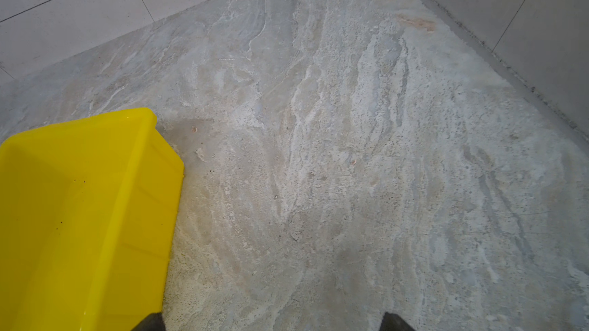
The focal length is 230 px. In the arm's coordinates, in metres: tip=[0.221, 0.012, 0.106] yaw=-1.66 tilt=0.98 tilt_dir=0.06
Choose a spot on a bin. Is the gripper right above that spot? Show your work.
Bin: pixel (65, 223)
Spot straight below the gripper: (299, 323)
Gap right in the picture ~ -0.273 m
Gap up in the picture ~ 0.102 m
Picture right, in the arm's axes = (cos(yaw), sin(yaw)) = (cos(-1.66), sin(-1.66)) = (-0.089, -0.996)
Picture up, in the arm's axes = (-sin(yaw), cos(yaw)) = (0.996, -0.089)
Move = gap right * picture right + gap up * picture up = -0.273 * (-0.089, -0.996) + 0.102 * (0.996, -0.089) = (0.126, 0.263) m
Goal = tip + move = (0.221, 0.012) + (0.126, 0.263) = (0.347, 0.275) m
Distance to move = sqrt(0.126**2 + 0.263**2) = 0.292 m
Lined up (within 0.02 m)? 0.292 >= 0.02, so no
